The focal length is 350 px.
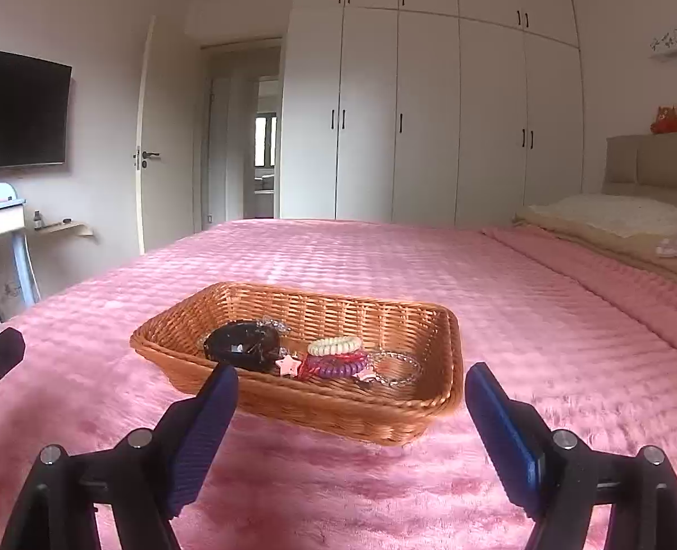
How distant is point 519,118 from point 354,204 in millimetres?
1268

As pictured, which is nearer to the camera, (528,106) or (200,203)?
(528,106)

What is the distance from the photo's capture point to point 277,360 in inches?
12.39

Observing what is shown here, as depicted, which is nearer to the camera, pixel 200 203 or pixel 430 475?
pixel 430 475

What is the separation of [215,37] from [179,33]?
0.362 metres

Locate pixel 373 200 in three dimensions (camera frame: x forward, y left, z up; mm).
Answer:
(2142, -217, 467)

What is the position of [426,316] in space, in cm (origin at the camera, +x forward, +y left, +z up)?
(37.1, -9.7, -4.5)

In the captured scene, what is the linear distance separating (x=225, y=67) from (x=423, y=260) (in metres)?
3.751

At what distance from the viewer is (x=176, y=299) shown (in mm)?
523

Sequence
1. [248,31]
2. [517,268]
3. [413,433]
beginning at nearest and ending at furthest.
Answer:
[413,433]
[517,268]
[248,31]

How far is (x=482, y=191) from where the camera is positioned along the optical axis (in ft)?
6.767

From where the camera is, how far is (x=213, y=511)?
0.569 ft

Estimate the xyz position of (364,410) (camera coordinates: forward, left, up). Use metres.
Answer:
(0.212, -0.017, -0.087)

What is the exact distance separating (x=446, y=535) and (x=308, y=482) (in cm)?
10.0

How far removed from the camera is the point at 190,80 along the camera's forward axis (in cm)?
244.8

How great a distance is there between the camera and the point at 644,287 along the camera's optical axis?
0.564 m

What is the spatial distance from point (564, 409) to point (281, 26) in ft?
10.039

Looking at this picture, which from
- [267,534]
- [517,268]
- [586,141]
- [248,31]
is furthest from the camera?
[248,31]

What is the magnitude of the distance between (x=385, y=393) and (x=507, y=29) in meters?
2.547

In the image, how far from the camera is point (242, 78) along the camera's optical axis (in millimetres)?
3570

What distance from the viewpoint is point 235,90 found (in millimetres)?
3574

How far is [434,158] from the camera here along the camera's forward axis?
2035 millimetres
